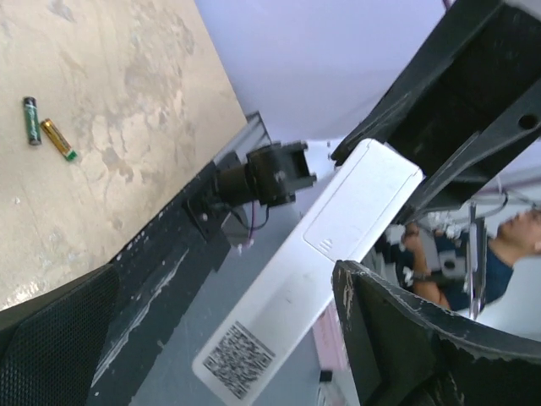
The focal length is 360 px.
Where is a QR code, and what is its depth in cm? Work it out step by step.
Location: (237, 361)
Endpoints: (222, 381), (255, 338)
Size in pixels = √((255 − 222)² + (381 − 338)²) = 54 px
Actual size ≈ 2.7 cm
Distance from the camera = focal length × actual size ÷ size in pixels = 360 × 2.7 ÷ 54 = 18.0 cm
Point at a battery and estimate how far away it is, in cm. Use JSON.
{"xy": [48, 127], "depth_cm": 33.7}
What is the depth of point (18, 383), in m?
0.081
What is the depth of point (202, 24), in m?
0.687
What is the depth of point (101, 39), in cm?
43.8
